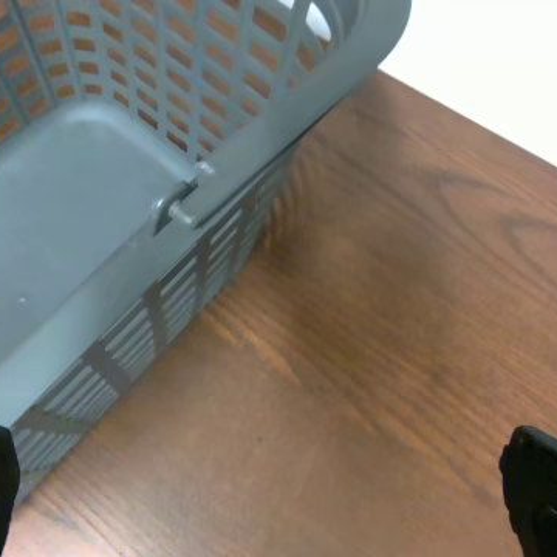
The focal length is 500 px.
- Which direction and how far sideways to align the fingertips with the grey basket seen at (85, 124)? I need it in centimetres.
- left 16 centimetres
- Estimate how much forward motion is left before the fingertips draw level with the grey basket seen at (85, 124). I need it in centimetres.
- approximately 41 centimetres
